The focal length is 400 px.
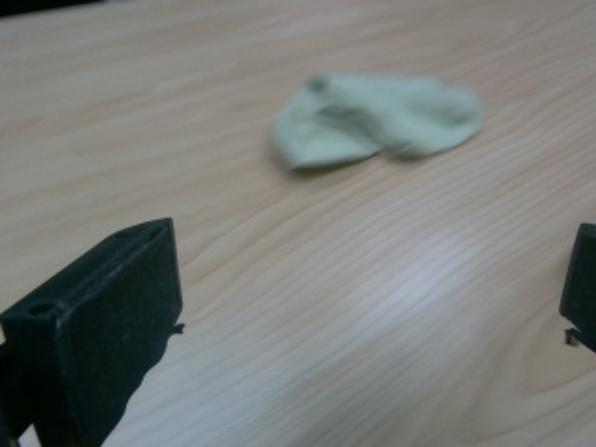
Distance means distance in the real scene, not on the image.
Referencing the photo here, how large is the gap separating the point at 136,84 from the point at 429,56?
0.22m

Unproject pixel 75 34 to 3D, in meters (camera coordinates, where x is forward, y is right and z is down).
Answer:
(0.367, -0.194, -0.166)

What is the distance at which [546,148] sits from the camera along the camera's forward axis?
0.23 metres

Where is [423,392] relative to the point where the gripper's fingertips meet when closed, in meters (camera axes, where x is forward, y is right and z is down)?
(0.024, 0.023, 0.052)

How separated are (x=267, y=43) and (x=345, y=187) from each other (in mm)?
190

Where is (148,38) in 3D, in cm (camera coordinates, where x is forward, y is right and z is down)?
(35.7, -12.8, -16.0)

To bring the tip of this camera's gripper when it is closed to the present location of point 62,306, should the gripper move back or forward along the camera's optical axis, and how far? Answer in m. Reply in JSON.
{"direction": "back", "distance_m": 0.052}

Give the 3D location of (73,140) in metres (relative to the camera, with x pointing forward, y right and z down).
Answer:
(0.250, -0.133, -0.049)

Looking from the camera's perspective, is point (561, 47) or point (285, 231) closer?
point (285, 231)

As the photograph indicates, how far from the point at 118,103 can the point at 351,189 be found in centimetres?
17.5

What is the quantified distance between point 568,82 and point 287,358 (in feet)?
0.94

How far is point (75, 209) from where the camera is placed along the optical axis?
0.682 feet

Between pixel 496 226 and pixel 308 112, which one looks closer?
pixel 496 226

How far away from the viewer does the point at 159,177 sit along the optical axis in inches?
8.74

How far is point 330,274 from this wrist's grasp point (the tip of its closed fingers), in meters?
0.06

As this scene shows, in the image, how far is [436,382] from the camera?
137mm

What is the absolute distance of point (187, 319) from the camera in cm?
16.1

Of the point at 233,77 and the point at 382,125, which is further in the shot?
the point at 233,77

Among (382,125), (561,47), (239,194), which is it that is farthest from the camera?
(561,47)

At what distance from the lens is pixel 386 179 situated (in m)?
0.21

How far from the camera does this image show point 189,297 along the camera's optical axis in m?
0.17

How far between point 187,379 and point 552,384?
0.420ft

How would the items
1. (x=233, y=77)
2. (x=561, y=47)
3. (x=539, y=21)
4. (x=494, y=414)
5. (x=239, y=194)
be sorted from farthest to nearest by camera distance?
(x=539, y=21)
(x=561, y=47)
(x=233, y=77)
(x=239, y=194)
(x=494, y=414)

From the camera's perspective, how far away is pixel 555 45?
0.32 m

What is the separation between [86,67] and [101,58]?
0.02m

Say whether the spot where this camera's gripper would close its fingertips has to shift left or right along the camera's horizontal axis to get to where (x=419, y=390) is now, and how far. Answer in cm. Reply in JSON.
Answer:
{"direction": "right", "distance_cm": 2.2}

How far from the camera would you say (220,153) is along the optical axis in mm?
235
